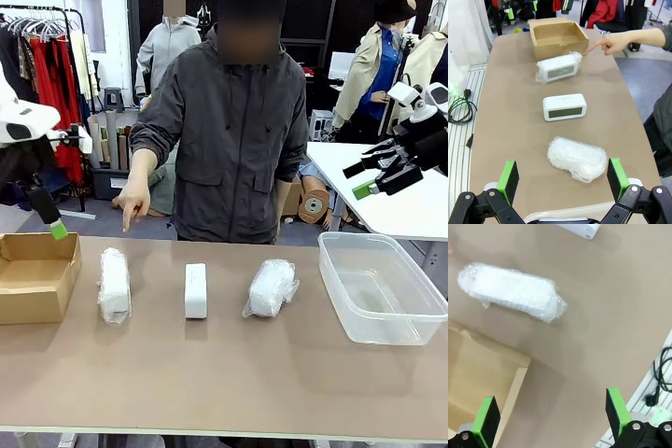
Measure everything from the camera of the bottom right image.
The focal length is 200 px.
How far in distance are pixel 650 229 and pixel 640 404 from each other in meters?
0.49

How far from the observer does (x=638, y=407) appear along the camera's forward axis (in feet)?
1.82

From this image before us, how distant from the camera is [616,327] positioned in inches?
15.54

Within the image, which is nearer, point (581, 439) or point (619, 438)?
point (619, 438)

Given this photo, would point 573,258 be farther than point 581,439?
No

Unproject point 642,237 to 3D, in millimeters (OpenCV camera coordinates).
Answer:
(188, -221, 379)

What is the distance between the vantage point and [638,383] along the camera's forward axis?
1.336 feet

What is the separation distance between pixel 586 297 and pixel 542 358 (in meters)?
0.15

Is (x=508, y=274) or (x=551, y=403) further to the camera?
(x=551, y=403)

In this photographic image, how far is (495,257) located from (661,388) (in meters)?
0.58

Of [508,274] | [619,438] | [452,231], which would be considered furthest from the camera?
[452,231]

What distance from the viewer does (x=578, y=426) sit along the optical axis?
1.353 feet

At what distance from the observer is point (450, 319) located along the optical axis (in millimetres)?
381

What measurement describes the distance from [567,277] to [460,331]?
0.746 ft

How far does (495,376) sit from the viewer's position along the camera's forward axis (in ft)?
1.29

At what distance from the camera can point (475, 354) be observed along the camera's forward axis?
389 mm

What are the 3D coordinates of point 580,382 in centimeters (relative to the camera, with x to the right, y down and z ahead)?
(4.4, 9.5, 40.3)

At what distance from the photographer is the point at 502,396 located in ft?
1.30

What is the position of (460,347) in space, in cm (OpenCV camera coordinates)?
(-21.1, 2.3, 38.5)

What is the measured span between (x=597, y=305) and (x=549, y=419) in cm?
26.3

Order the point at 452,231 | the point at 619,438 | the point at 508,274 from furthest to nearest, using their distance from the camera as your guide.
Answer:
1. the point at 452,231
2. the point at 508,274
3. the point at 619,438

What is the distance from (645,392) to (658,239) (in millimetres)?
429

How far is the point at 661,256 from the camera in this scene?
38.4 cm
